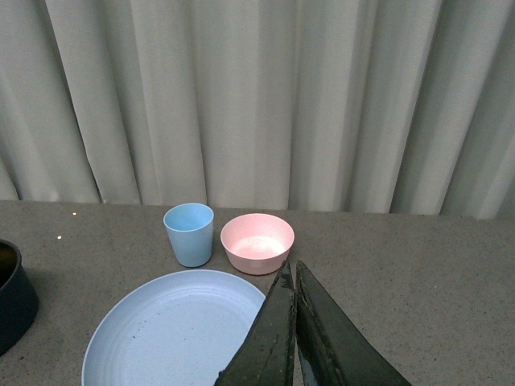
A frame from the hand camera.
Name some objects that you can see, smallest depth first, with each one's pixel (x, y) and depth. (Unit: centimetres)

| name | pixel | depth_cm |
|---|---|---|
| black cylindrical container | [18, 299] | 39.7 |
| white plate | [183, 327] | 40.9 |
| light blue cup | [189, 227] | 53.5 |
| pink bowl | [255, 244] | 56.5 |

